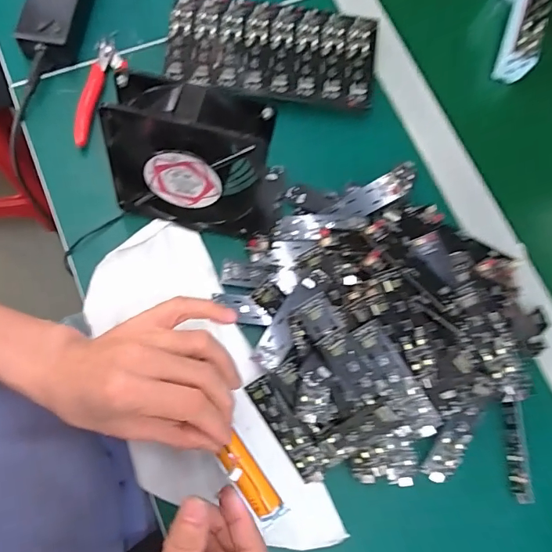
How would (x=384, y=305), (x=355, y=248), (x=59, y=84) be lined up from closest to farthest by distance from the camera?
(x=384, y=305)
(x=355, y=248)
(x=59, y=84)

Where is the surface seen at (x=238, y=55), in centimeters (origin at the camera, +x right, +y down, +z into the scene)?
(-3.9, -21.2, 44.9)

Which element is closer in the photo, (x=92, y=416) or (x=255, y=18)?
(x=92, y=416)

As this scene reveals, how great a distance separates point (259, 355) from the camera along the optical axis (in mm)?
362

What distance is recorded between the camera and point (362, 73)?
0.46 meters

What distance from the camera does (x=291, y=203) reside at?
0.42m

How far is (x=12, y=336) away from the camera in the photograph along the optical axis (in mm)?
295

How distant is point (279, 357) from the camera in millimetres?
364

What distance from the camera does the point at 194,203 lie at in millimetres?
367

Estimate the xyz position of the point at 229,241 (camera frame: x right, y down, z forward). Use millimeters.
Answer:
(-44, -30, 407)

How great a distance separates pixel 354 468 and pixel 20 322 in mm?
279

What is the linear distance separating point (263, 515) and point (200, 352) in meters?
0.13

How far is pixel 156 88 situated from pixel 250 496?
11.80 inches

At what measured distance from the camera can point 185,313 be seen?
29.6cm

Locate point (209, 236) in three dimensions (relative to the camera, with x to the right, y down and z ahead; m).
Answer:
(-0.062, -0.035, 0.407)

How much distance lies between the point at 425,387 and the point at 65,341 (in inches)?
10.48

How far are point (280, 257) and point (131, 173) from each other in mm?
146

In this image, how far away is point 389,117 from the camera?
458 millimetres

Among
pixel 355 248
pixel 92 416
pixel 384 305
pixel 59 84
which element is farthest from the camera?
pixel 59 84

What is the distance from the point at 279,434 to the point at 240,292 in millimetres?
122

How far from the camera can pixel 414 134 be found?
469 millimetres

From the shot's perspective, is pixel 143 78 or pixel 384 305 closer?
pixel 143 78

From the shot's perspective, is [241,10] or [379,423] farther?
[241,10]
